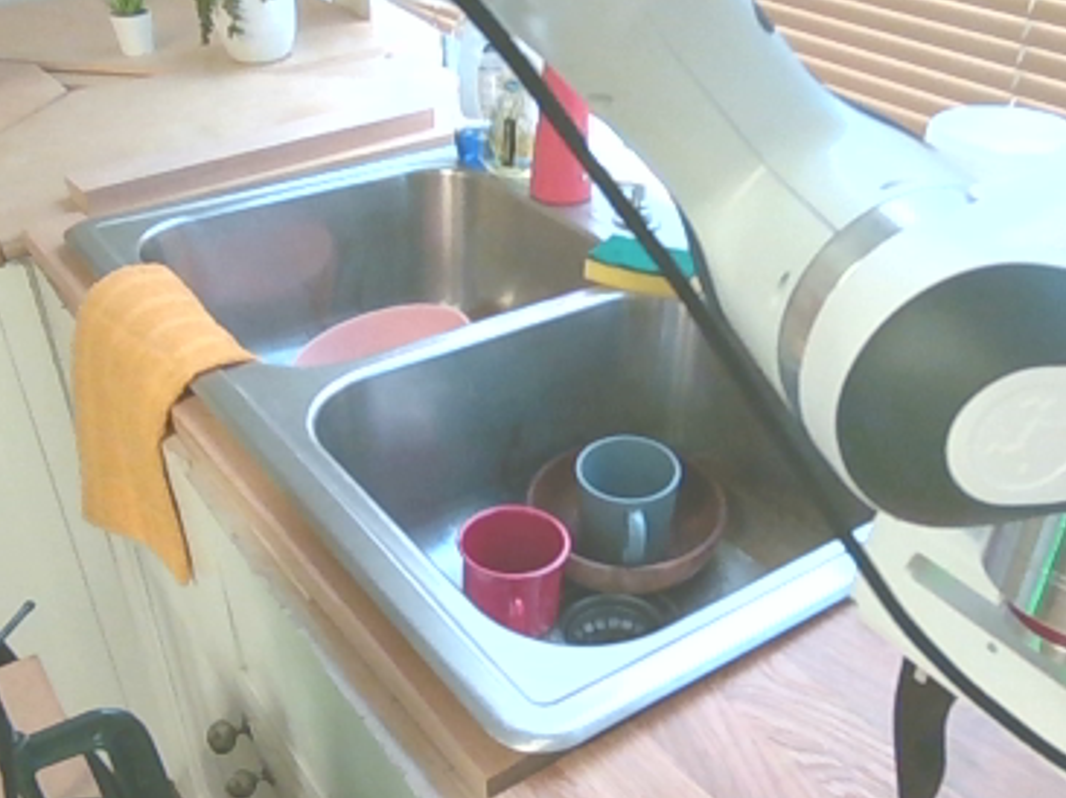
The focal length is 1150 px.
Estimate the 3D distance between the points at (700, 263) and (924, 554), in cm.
15.9
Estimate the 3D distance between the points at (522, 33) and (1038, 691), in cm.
30.8
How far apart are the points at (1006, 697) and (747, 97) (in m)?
0.26
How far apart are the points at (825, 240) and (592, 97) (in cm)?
8.8
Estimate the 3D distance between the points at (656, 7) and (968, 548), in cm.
24.1
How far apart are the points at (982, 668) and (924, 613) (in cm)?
3.3
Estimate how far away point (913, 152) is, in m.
0.38
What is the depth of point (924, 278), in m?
0.31
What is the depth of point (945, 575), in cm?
47.5
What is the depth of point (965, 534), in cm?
45.7
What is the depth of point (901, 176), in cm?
35.7
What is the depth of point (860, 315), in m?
0.32
